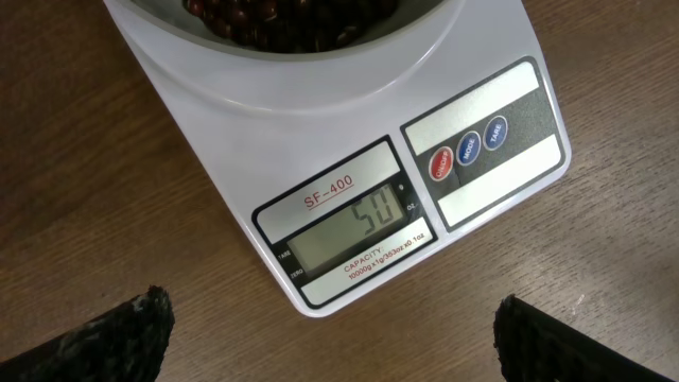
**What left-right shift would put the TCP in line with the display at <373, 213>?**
Right by 16 mm.

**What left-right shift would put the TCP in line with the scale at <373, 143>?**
Right by 15 mm.

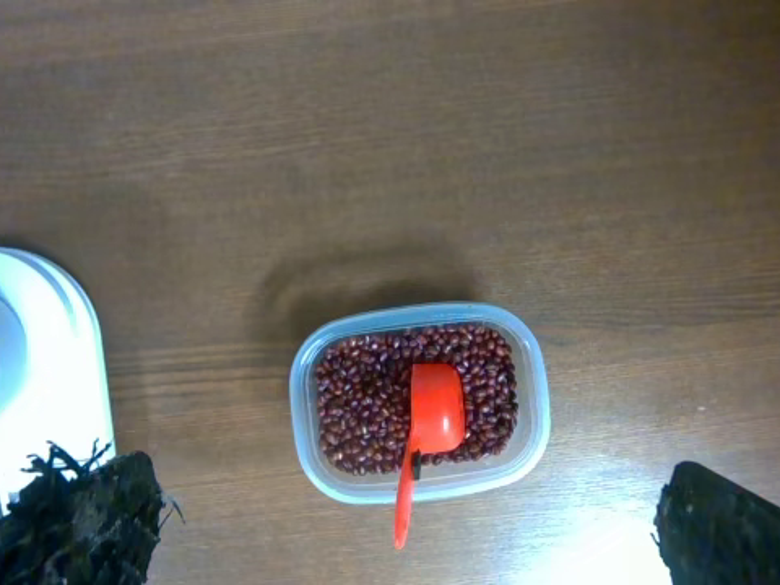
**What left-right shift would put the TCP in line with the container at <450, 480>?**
Right by 21 mm.

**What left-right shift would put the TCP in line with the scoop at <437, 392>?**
Right by 12 mm.

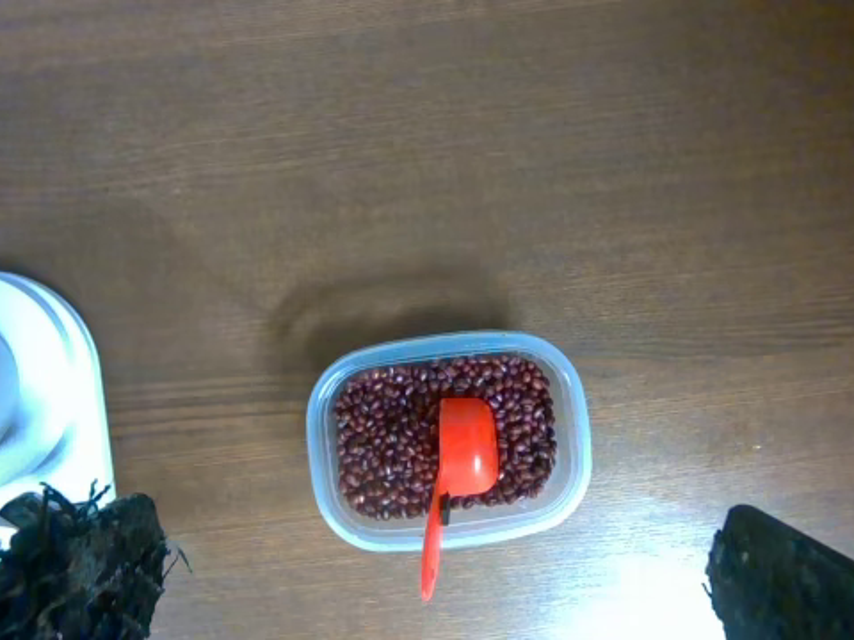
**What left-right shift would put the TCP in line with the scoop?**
Right by 12 mm.

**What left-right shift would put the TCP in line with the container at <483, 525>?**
Right by 21 mm.

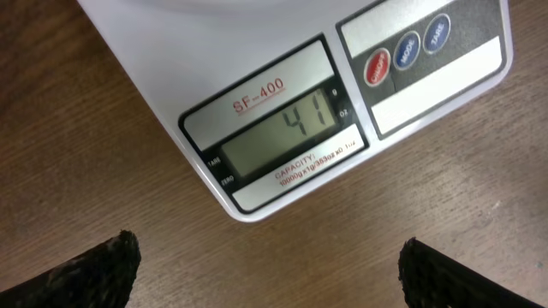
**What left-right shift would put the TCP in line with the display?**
Right by 10 mm.

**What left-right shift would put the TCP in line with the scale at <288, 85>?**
Right by 6 mm.

